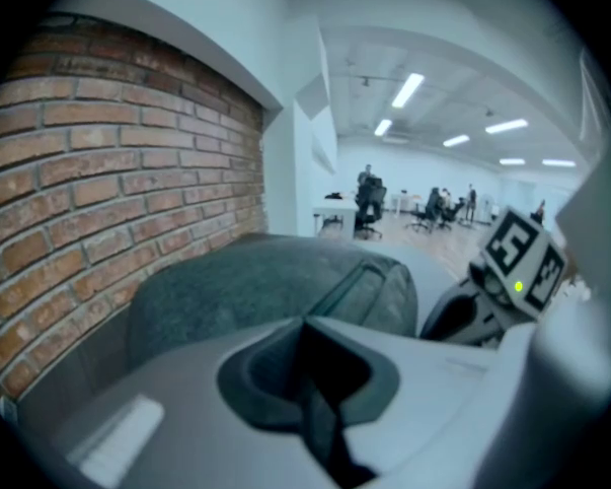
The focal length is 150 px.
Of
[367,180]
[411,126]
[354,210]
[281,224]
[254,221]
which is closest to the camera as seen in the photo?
[254,221]

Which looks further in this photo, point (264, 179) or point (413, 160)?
point (413, 160)

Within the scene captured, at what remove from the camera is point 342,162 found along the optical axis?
4.525m

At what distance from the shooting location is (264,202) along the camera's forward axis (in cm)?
85.9

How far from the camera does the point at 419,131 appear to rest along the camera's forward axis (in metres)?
3.449

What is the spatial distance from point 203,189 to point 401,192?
5.336m

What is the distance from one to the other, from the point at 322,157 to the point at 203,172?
87.78 inches

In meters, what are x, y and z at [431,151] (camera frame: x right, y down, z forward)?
(4.041, -2.948, 3.634)

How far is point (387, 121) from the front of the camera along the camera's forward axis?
310.8cm

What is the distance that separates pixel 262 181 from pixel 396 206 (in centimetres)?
497.5

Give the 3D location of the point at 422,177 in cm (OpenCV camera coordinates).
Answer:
(374.0, -214.4, 398.1)

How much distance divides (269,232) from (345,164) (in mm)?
4626

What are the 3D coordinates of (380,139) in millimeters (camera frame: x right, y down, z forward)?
(2399, -3319, 4005)

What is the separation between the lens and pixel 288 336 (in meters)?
0.084

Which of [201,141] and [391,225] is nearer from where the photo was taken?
[201,141]

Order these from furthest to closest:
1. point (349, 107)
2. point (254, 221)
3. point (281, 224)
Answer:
point (349, 107) > point (281, 224) > point (254, 221)

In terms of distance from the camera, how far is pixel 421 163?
3.875 m

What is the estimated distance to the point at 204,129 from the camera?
14.93 inches

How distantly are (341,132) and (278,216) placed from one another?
5.090m

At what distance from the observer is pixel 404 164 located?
404.8 cm

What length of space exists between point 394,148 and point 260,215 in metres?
5.261

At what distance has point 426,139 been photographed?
138.71 inches
